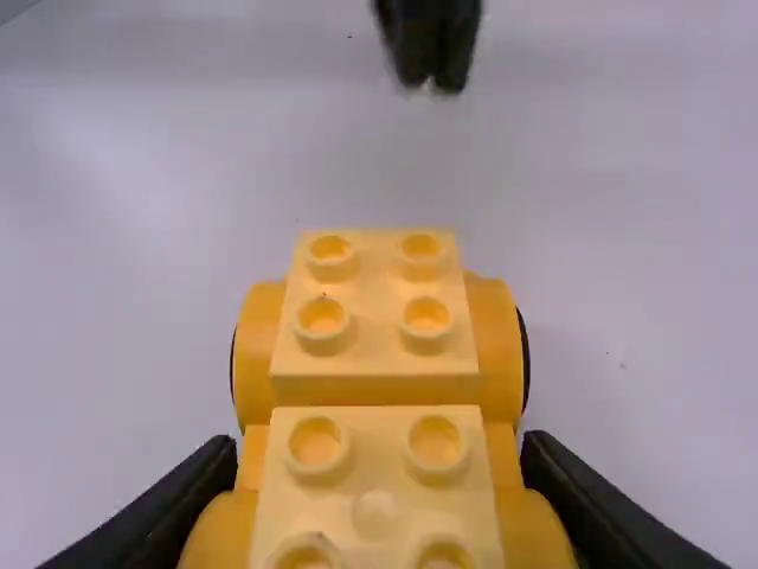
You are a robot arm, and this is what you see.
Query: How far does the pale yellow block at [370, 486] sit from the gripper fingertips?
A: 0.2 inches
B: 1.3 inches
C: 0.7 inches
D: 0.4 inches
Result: B
